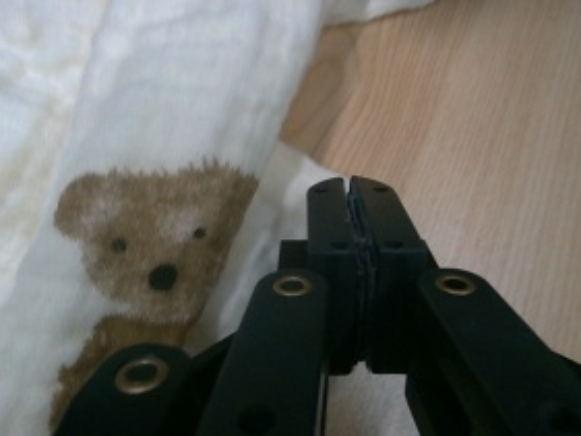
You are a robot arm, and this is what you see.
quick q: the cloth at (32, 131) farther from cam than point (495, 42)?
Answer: No
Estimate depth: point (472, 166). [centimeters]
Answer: Depth: 12.7 cm.
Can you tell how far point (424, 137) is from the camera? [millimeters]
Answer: Close to 129 mm.
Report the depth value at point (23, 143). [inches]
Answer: About 4.6 in from the camera.
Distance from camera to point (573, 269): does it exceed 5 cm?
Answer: Yes
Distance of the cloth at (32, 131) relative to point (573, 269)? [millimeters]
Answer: 149 mm or so.
